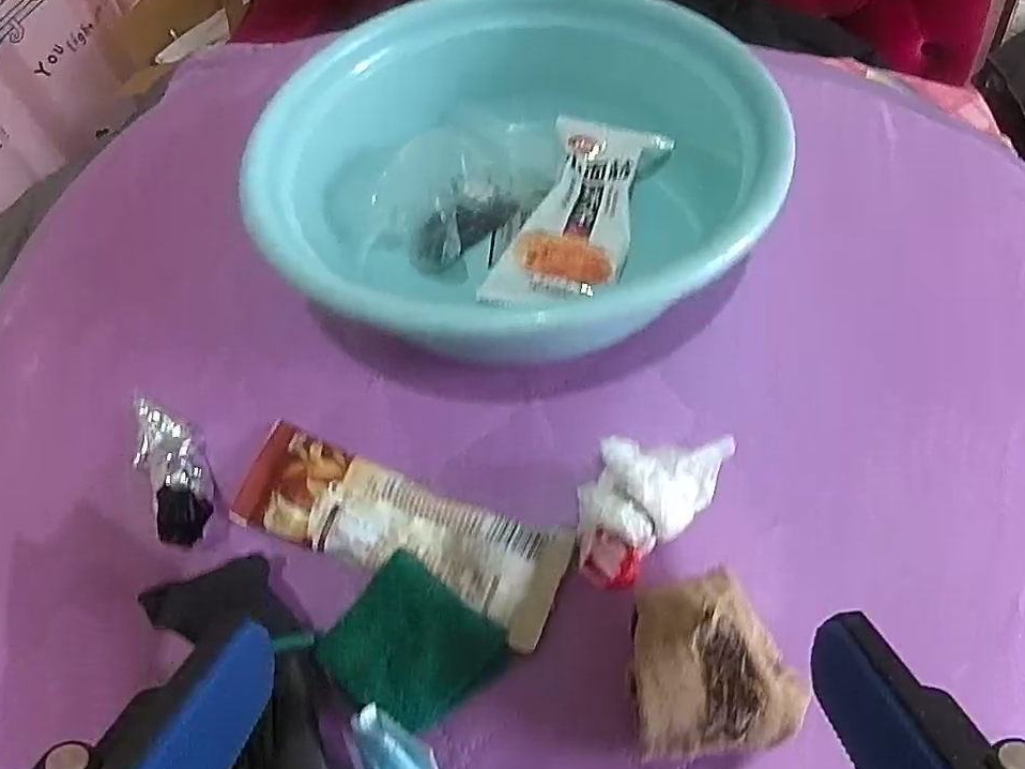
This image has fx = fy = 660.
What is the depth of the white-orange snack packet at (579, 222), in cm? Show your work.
Real span ~ 5.5 cm
Edge pixels: (539, 203), (630, 247)
Span in the image = sqrt((630 - 539)**2 + (247 - 203)**2) = 101 px
Distance = focal length * real span / span in the image = 660 * 5.5 / 101 = 35.9 cm
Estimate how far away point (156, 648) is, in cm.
27.3
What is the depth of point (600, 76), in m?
0.36
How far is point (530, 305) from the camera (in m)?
0.23
